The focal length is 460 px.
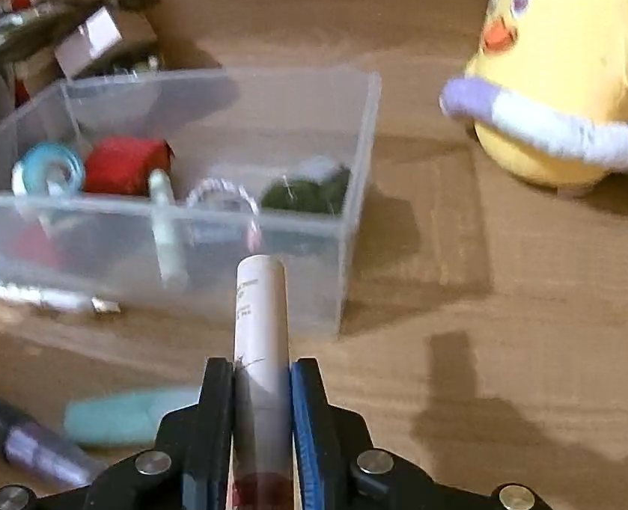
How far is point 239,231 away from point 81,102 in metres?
0.245

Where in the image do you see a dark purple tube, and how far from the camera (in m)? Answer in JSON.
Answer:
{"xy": [18, 437], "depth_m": 0.152}

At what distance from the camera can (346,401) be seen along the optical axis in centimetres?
19.4

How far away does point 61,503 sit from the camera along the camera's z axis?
0.209ft

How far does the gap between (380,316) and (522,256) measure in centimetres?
9.9

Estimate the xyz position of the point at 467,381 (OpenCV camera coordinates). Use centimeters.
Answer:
(7.1, 5.6, 19.7)

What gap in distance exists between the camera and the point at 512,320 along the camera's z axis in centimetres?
22.1

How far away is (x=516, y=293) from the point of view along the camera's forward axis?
9.23 inches

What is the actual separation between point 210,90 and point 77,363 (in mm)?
203

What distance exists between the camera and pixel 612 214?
283mm

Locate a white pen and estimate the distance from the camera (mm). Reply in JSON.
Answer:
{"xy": [40, 297], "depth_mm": 233}

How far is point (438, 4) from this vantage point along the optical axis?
0.348 metres

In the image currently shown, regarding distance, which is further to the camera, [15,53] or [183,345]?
[15,53]

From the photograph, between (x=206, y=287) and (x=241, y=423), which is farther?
(x=206, y=287)

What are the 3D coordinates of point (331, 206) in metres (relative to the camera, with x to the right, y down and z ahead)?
(0.009, -0.023, 0.221)

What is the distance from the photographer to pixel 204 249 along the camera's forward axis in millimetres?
192

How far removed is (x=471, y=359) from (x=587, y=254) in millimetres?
119

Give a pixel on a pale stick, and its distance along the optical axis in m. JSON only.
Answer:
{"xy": [169, 235], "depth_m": 0.190}

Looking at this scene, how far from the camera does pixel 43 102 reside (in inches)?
11.88

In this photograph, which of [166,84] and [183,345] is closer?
[183,345]
